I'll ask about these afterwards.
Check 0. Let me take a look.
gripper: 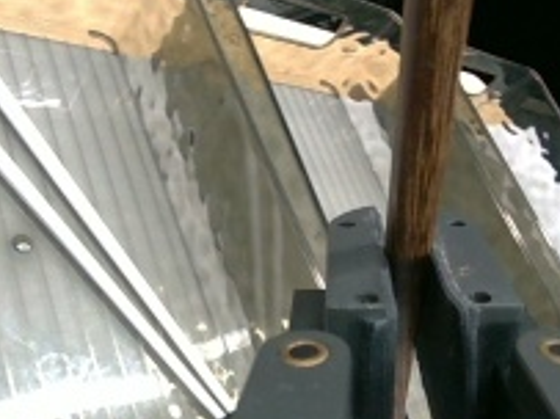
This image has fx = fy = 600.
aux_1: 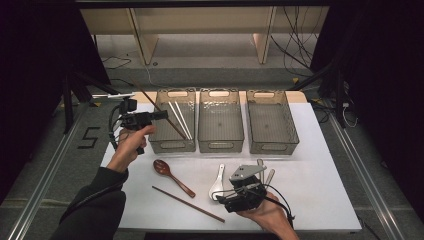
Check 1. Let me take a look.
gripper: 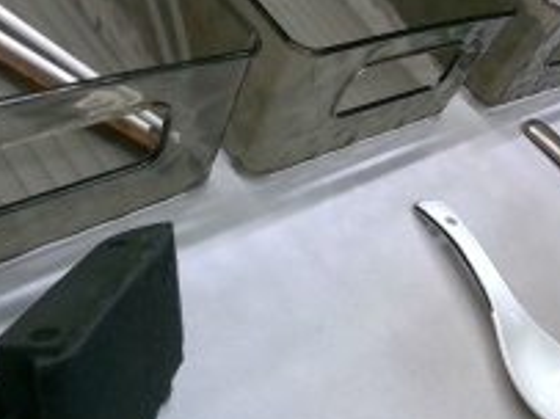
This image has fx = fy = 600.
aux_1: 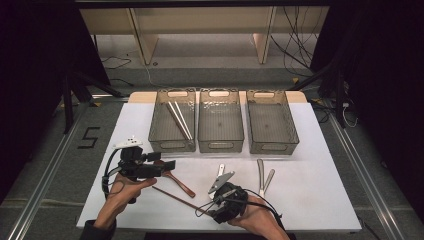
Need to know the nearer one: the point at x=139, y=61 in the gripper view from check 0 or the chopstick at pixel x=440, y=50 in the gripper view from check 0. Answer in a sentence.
That's the chopstick at pixel x=440, y=50 in the gripper view from check 0.
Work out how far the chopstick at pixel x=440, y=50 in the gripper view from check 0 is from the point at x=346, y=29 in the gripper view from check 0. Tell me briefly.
About 0.349 meters, straight-line.
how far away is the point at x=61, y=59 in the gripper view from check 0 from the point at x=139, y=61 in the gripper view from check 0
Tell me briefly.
Somewhere around 0.038 meters.
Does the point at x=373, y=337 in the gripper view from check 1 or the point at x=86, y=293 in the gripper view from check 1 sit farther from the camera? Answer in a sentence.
The point at x=373, y=337 in the gripper view from check 1 lies farther out.
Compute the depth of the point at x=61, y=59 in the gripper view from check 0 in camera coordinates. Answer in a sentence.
I'd estimate 0.319 meters.
